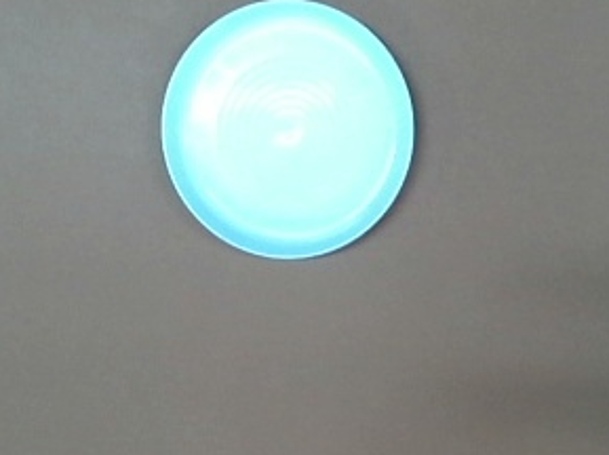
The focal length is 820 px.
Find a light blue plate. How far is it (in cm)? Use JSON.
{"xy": [289, 106], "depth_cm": 59.8}
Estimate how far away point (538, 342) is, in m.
0.627
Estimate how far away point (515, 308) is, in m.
0.624
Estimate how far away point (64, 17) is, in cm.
60.6
